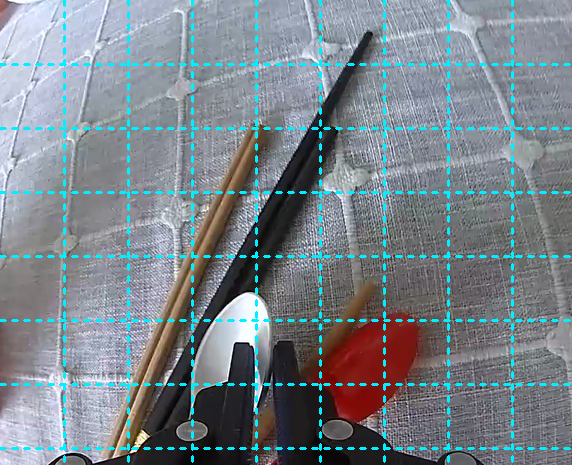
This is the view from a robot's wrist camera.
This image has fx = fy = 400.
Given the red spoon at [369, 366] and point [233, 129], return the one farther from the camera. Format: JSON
{"estimate": "point [233, 129]"}
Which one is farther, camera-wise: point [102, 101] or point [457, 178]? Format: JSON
{"estimate": "point [102, 101]"}
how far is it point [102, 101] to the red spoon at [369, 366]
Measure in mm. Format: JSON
{"estimate_mm": 202}
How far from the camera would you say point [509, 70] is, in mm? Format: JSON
{"estimate_mm": 140}
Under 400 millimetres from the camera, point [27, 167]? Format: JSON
{"estimate": true}
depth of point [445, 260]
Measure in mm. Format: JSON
{"estimate_mm": 129}
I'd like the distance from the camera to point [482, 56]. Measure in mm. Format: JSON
{"estimate_mm": 145}
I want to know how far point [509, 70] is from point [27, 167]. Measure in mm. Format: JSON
{"estimate_mm": 274}
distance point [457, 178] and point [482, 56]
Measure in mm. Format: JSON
{"estimate_mm": 62}
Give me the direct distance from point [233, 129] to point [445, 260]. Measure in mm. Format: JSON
{"estimate_mm": 105}
